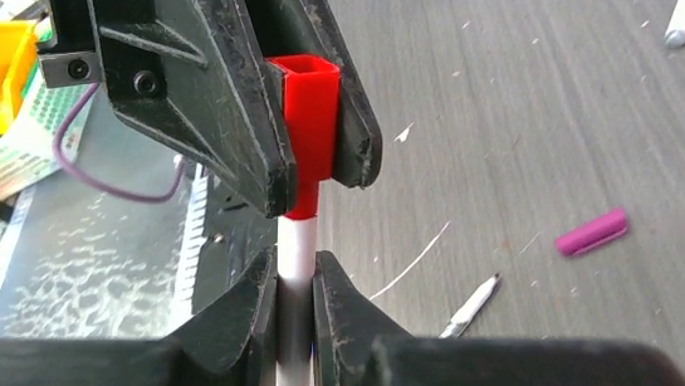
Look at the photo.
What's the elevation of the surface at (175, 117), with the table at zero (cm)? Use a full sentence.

Measured up from the table, the surface at (175, 117) is at 25.0 centimeters.

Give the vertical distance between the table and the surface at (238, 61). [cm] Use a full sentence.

Measured up from the table, the surface at (238, 61) is at 26.9 centimeters.

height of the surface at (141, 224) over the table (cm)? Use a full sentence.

Relative to the table, the height of the surface at (141, 224) is 0.0 centimeters.

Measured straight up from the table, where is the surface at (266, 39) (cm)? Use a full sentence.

The surface at (266, 39) is 25.9 centimeters above the table.

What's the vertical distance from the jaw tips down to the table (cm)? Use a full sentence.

To bring its tips level with the table, the hand must descend 20.6 centimeters.

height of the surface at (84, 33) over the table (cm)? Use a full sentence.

Relative to the table, the height of the surface at (84, 33) is 27.1 centimeters.

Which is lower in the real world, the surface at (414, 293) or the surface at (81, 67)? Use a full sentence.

Of the surface at (414, 293) and the surface at (81, 67), the surface at (414, 293) is lower.

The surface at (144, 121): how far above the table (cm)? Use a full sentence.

The surface at (144, 121) is 25.5 centimeters above the table.

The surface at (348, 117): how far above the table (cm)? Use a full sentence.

Measured up from the table, the surface at (348, 117) is at 25.1 centimeters.

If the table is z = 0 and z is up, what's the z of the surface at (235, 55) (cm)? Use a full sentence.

Relative to the table, the height of the surface at (235, 55) is 27.0 centimeters.

